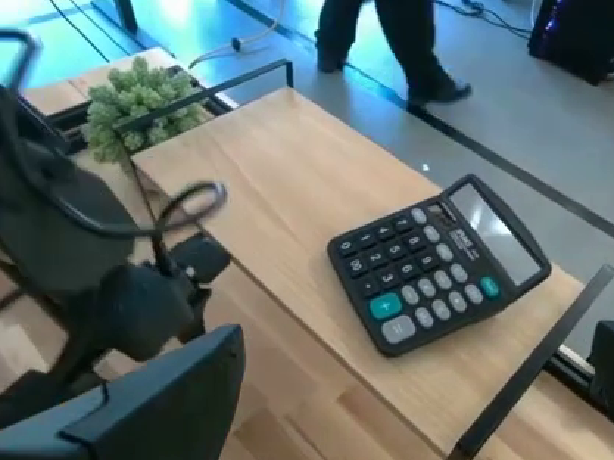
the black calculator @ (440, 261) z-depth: 38.6cm.
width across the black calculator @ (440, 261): 15.5cm.
